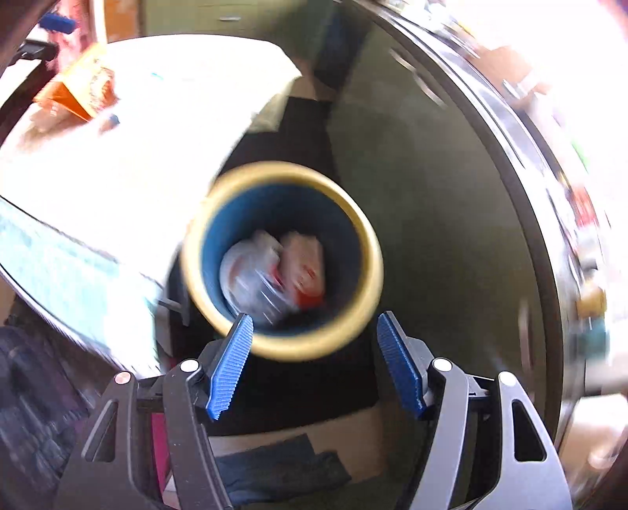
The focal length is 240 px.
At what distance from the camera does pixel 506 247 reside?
33.4 cm

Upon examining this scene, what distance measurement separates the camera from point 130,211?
184 mm

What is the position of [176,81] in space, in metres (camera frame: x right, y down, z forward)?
(-0.207, -0.271, 0.250)

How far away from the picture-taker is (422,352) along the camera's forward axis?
0.303ft

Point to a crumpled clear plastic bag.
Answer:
(251, 275)

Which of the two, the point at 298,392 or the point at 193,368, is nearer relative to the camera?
the point at 193,368

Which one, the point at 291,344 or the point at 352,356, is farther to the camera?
the point at 352,356

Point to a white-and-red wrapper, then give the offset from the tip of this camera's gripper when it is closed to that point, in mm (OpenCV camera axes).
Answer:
[304, 267], offset (-12, -24, 245)

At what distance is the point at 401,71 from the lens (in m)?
0.531

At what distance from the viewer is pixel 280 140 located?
111.6cm

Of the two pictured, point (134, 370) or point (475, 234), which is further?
point (475, 234)

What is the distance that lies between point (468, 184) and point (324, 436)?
38.50 inches

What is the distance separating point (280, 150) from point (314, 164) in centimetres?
18.5

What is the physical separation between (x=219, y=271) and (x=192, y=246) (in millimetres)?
133

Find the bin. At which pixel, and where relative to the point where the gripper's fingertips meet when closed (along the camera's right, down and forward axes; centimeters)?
[283, 261], offset (-4.7, -3.3, 25.9)

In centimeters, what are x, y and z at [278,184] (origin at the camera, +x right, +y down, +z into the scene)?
(-4.4, -9.7, 30.3)

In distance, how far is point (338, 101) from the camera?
1.006 m

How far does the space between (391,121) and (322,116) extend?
778 millimetres

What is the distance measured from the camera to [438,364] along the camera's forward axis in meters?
0.080

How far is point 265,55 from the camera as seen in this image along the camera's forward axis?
0.319m
